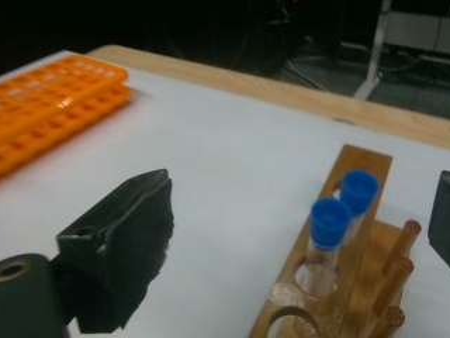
How far should the orange rack at [42, 104] move left/right, up/down and forward/back, in the camera's frame, to reach where the blue cap at [331, 214] is?
[A] 290mm to the left; 93mm up; 227mm back
[B] 290mm to the left; 93mm down; 227mm back
[C] 290mm to the right; 93mm up; 227mm back
[D] 290mm to the right; 93mm down; 227mm back
D
Does the blue cap at [331, 214] have a width larger than 30mm?
[A] Yes
[B] No
B
